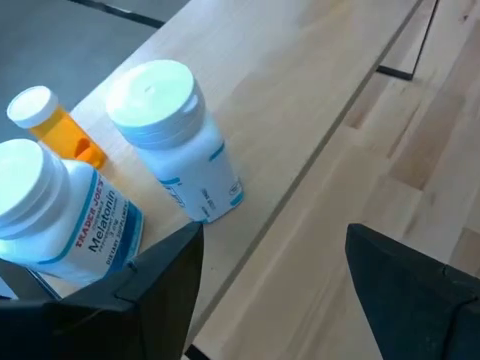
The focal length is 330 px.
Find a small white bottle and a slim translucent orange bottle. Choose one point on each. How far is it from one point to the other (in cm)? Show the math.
Small white bottle: pixel (157, 111), depth ≈ 12.8 cm
Slim translucent orange bottle: pixel (37, 113), depth ≈ 17.8 cm
Offset across the image ≈ 8.3 cm
Depth offset = 17.8 - 12.8 = 5.0 cm
Total distance = sqrt(offset across the image^2 + depth offset^2) = sqrt(8.3^2 + 5.0^2) = 9.7 cm
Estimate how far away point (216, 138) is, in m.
0.149
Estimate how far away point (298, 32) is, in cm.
26.2
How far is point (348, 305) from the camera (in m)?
0.289
